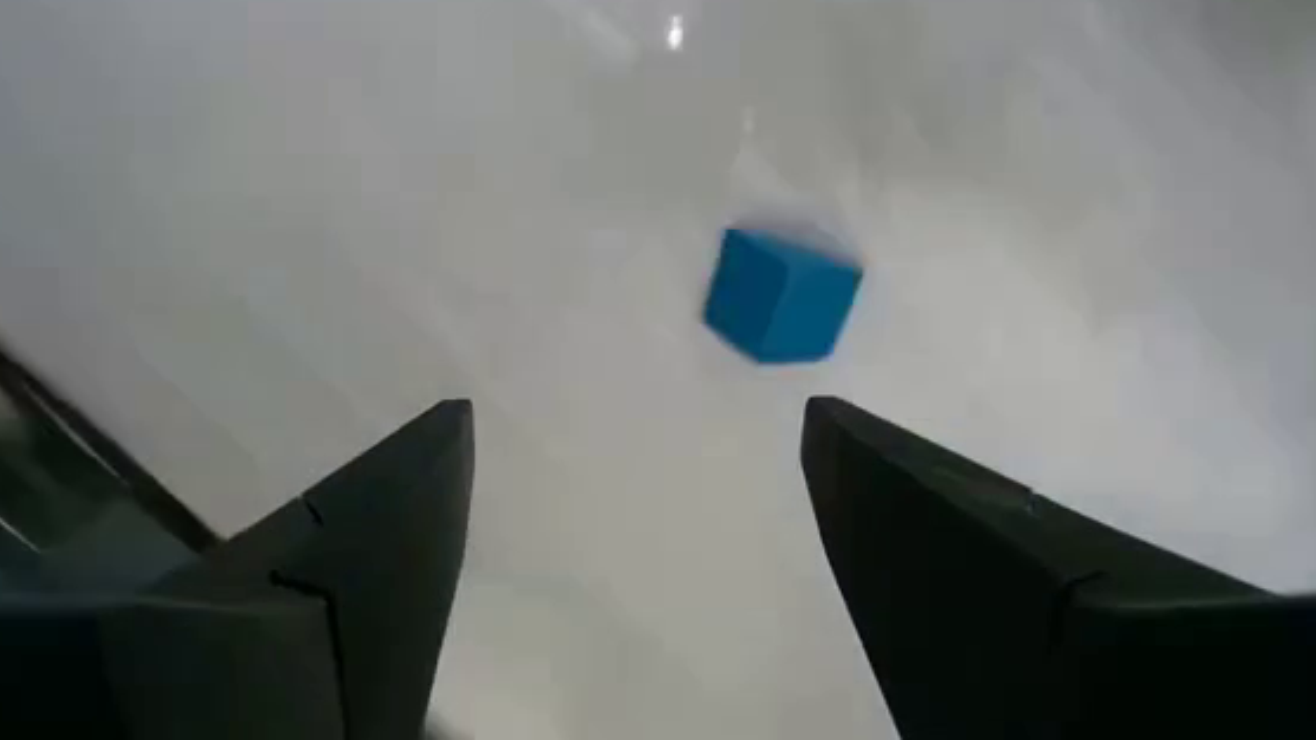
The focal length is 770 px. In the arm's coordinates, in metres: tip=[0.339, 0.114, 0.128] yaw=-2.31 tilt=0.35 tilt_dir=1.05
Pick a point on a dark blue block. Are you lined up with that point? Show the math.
Dark blue block: at (785, 287)
Going straight down, the gripper lands at: (774, 196)
Error right in the picture ≈ 0.008 m
Error up in the picture ≈ -0.019 m
Picture right, in the arm's axes = (cos(yaw), sin(yaw)) = (cos(-2.31), sin(-2.31)) = (-0.674, -0.739)
Picture up, in the arm's axes = (-sin(yaw), cos(yaw)) = (0.739, -0.674)
Move = error right × picture right + error up × picture up = 0.008 × (-0.674, -0.739) + (-0.019) × (0.739, -0.674) = (-0.019, 0.007) m
Target = tip + move = (0.339, 0.114) + (-0.019, 0.007) = (0.320, 0.121) m
Length of the move = √((-0.019)² + 0.007²) = 0.02025 m
Lined up (within 0.02 m)? 0.02025 ≥ 0.02, so no
